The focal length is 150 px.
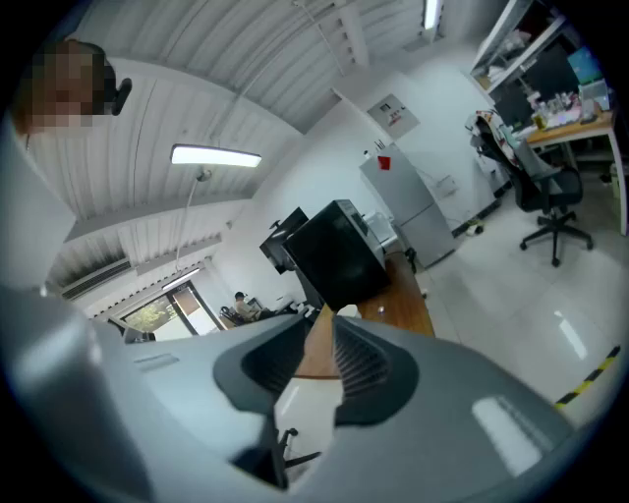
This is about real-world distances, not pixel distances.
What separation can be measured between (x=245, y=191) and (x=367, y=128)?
8.759 ft

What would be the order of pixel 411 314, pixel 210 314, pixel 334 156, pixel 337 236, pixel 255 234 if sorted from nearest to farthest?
1. pixel 411 314
2. pixel 337 236
3. pixel 334 156
4. pixel 255 234
5. pixel 210 314

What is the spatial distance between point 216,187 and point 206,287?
3992 millimetres

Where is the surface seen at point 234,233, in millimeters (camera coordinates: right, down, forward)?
(-2246, -383, 3669)

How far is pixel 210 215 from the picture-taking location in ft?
9.438

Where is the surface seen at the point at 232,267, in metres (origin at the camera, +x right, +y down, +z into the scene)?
(-2.649, 0.634, 4.201)

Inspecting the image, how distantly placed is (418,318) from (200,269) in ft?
20.478

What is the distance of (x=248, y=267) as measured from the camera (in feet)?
12.546

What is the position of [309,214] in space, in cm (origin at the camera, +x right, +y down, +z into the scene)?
(-14.7, -58.7, 258.8)

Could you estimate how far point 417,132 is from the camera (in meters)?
1.404

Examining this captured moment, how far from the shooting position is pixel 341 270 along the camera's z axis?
0.693m

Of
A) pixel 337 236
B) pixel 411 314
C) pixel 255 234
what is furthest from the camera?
pixel 255 234

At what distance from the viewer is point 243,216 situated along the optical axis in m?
3.344

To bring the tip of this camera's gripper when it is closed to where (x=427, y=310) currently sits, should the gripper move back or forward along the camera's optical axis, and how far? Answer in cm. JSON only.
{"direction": "forward", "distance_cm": 27.8}

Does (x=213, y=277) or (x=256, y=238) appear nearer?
(x=256, y=238)

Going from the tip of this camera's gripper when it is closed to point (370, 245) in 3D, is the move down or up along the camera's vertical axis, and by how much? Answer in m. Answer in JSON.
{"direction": "up", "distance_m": 0.064}

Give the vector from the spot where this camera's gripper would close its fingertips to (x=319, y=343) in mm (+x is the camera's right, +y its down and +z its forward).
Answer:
(19, 394, 507)

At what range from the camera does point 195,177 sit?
1683 mm

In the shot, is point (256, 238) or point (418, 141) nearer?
point (418, 141)

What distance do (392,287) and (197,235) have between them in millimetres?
4231

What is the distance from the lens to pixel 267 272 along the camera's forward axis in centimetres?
352.8

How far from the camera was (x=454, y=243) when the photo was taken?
4.622ft

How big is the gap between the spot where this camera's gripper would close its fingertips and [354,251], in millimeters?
562

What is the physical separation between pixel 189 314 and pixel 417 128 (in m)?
7.233

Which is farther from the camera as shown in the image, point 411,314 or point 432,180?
point 432,180

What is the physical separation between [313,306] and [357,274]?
1.089 meters

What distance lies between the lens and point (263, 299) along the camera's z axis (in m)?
3.958
